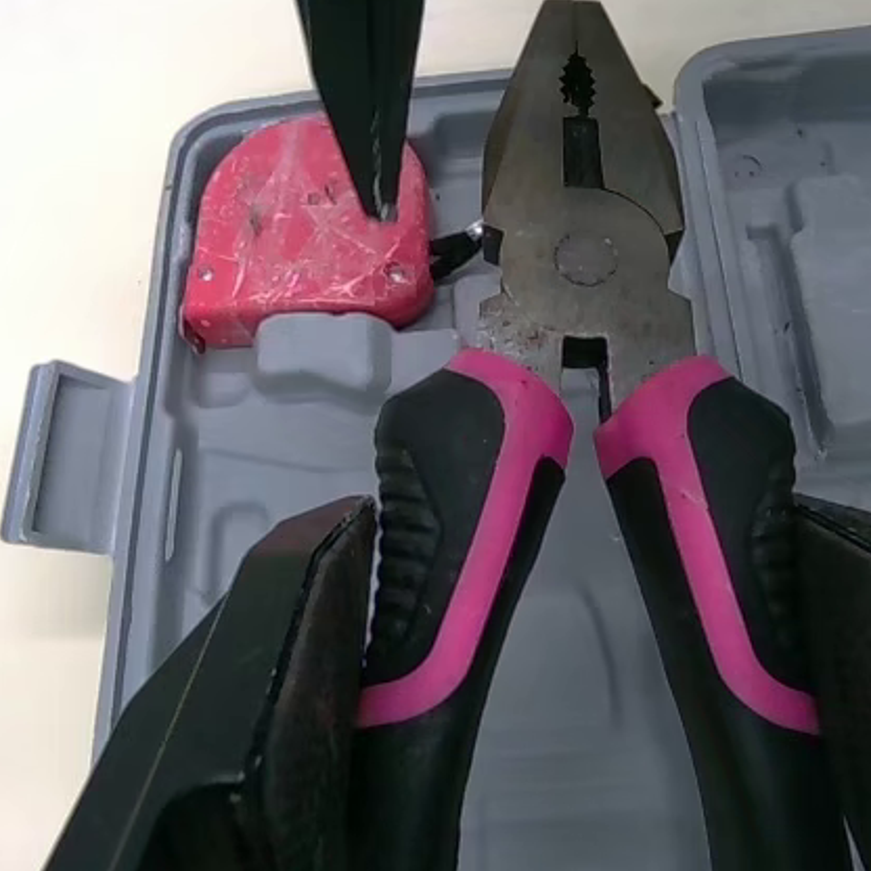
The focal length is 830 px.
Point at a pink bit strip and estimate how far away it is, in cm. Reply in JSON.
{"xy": [648, 428], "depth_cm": 8.8}
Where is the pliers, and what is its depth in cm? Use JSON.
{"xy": [581, 197], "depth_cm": 10.5}
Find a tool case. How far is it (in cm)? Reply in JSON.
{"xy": [815, 137], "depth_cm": 20.3}
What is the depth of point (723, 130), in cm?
20.2
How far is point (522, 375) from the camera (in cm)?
8.9
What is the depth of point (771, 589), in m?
0.081
